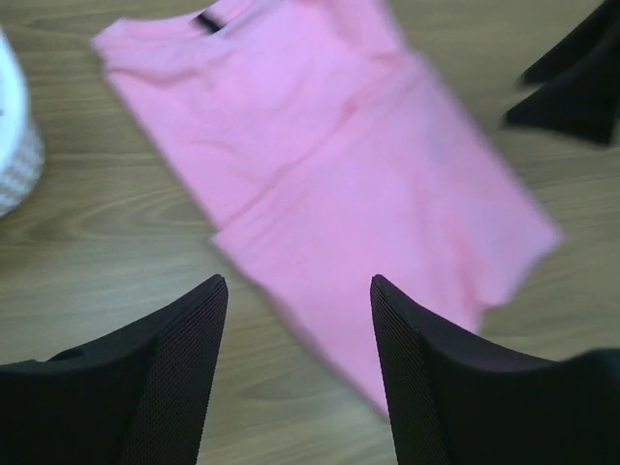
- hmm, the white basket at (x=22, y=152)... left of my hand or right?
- Hmm, left.
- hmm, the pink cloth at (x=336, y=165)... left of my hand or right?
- Hmm, right.
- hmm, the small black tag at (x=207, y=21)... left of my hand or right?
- Hmm, left.
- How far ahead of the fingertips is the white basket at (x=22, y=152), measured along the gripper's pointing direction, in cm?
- Around 10.3 cm to go.
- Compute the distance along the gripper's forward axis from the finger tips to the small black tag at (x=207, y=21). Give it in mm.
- 271 mm or so.
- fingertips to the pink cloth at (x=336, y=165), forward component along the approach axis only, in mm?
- Around 176 mm to go.
